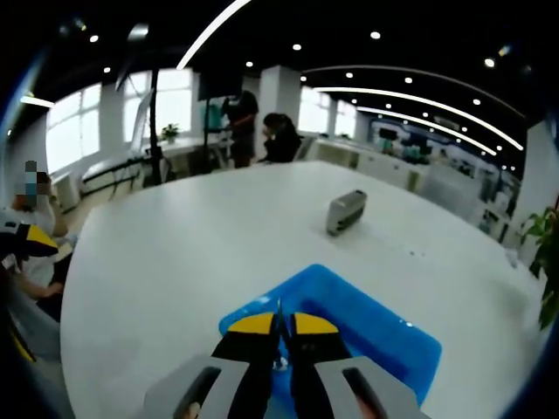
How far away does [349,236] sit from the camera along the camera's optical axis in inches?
13.68

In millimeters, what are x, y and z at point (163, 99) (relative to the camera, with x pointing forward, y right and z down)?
(2482, -2342, -2387)

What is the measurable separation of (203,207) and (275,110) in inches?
136.06

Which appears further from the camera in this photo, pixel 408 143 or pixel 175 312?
pixel 408 143

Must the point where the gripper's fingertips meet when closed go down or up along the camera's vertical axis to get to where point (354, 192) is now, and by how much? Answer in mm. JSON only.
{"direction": "up", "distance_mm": 122}

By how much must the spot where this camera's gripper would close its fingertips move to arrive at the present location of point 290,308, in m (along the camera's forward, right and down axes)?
(0.062, 0.005, 0.035)

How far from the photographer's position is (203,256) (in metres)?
0.266

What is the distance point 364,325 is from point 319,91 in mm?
5704

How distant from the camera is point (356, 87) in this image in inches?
138.64

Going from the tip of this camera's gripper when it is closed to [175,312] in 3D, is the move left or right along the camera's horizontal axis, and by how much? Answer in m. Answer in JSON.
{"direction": "left", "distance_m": 0.130}

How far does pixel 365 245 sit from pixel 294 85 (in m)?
3.979

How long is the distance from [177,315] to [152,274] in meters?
0.088

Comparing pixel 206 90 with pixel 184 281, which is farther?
pixel 206 90

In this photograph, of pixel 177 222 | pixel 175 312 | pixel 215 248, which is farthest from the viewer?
pixel 177 222

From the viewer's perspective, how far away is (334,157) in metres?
3.143

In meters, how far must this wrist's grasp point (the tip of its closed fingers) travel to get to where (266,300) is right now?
0.034

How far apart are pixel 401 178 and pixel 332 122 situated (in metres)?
3.917

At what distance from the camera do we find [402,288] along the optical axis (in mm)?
229

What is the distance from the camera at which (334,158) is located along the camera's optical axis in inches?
124.08

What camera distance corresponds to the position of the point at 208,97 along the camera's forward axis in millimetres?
1299

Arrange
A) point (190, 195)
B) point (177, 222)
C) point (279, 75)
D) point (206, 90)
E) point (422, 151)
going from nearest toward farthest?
1. point (177, 222)
2. point (190, 195)
3. point (206, 90)
4. point (279, 75)
5. point (422, 151)

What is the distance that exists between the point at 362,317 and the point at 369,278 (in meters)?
0.106

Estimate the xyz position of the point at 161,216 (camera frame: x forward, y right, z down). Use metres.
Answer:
(0.356, -0.277, -0.008)

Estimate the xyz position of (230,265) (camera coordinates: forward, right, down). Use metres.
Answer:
(0.256, -0.076, 0.066)

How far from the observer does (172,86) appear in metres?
2.446

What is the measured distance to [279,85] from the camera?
9.436 feet

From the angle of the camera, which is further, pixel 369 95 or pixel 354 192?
pixel 369 95
